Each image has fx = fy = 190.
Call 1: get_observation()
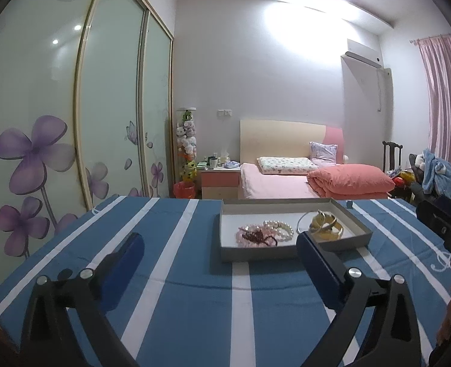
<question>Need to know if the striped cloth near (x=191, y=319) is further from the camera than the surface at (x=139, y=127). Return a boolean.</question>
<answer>False</answer>
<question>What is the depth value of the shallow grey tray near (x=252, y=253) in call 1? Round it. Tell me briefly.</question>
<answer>0.3 metres.</answer>
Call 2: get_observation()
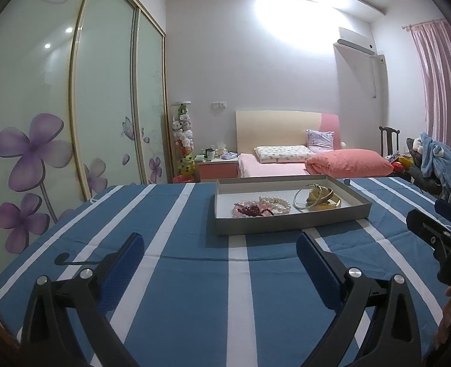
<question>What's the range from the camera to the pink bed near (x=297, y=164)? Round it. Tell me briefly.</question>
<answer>Approximately 1.8 metres.</answer>
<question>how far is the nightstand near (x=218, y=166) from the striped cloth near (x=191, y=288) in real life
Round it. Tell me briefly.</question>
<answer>Estimated: 1.9 metres.</answer>
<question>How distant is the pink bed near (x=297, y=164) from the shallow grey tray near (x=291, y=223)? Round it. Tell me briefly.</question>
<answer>Around 1.7 metres.</answer>
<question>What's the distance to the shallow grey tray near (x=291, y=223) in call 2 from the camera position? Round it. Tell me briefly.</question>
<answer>0.3 metres from the camera.</answer>
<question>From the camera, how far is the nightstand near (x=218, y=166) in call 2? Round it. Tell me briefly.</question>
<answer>Roughly 2.1 metres.</answer>
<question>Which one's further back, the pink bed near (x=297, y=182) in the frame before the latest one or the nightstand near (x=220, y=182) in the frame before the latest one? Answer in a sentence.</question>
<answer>The nightstand is more distant.</answer>
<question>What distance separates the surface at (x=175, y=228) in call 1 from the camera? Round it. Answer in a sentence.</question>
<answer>That's 0.4 metres.</answer>
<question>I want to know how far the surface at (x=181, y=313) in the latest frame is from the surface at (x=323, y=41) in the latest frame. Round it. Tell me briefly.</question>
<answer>Just about 3.2 metres.</answer>
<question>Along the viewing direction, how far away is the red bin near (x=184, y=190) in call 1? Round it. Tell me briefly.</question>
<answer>About 2.0 metres from the camera.</answer>
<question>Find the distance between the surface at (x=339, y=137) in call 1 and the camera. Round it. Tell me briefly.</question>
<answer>2.2 metres from the camera.</answer>
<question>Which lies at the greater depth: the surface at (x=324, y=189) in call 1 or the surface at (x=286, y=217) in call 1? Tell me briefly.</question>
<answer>the surface at (x=324, y=189) in call 1</answer>
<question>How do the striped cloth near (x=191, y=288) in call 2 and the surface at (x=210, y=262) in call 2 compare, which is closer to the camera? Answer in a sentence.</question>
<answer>Pretty sure it's the striped cloth near (x=191, y=288) in call 2.</answer>
